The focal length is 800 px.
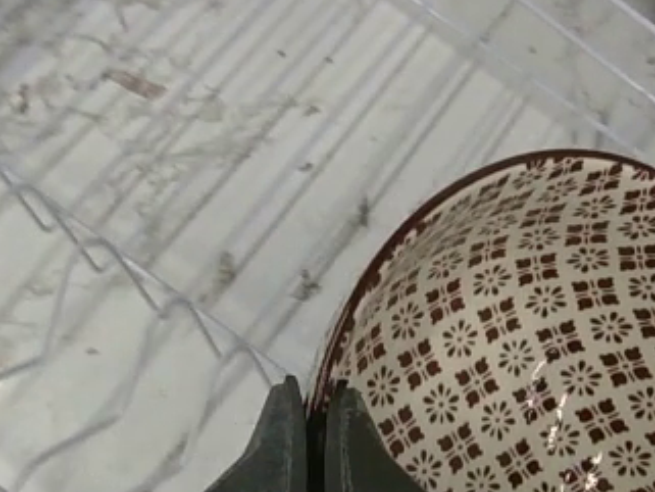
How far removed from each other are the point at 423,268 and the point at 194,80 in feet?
0.743

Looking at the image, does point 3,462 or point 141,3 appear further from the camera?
point 141,3

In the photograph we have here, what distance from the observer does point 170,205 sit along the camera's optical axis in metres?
0.354

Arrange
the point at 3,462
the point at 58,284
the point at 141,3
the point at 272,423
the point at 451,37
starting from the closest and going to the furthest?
the point at 272,423 → the point at 3,462 → the point at 58,284 → the point at 141,3 → the point at 451,37

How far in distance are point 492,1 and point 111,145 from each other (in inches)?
8.38

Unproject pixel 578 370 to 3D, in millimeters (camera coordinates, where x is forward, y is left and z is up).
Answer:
(200, -64, -32)

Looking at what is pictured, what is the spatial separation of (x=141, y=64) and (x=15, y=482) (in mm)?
192

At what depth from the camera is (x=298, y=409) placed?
0.129 m

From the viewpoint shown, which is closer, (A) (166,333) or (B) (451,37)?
(A) (166,333)

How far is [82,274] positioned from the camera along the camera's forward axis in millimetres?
337

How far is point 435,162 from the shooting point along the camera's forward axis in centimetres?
38.7

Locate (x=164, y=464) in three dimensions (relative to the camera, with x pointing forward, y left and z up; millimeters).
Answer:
(317, 66, -88)

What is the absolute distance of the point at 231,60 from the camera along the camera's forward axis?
0.384 m

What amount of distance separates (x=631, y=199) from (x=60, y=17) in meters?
0.293

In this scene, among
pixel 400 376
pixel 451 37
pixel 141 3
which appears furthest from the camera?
pixel 451 37

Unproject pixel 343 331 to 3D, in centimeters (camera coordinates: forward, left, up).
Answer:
(13.6, -0.3, -1.5)

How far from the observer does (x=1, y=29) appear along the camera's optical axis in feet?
1.201

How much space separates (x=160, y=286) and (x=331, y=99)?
0.124m

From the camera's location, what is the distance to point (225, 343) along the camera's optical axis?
0.338m

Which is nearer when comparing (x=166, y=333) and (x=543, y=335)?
(x=543, y=335)

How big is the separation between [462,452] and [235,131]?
218 mm

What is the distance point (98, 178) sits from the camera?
0.352 m

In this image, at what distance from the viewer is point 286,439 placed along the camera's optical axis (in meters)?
0.112
